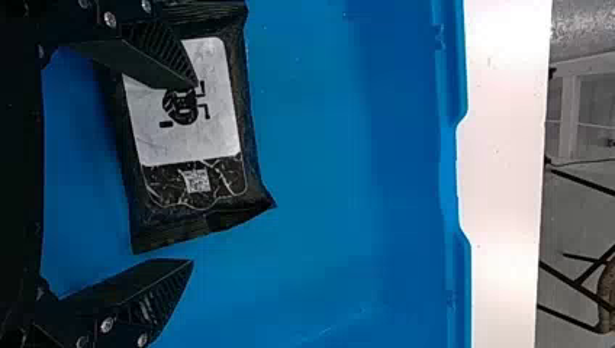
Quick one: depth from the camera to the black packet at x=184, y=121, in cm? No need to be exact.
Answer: 17
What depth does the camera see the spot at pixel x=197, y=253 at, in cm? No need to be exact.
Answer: 22
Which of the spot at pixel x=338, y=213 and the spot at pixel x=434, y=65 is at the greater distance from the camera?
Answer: spot at pixel x=338, y=213
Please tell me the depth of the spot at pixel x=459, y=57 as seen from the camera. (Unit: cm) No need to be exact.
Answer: 18
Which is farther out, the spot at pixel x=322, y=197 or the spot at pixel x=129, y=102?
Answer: spot at pixel x=322, y=197
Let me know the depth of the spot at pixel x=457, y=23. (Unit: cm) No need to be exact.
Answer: 17
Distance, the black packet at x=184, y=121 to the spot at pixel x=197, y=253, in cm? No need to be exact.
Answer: 10
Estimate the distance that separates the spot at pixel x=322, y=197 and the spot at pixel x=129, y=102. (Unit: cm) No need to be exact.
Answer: 15
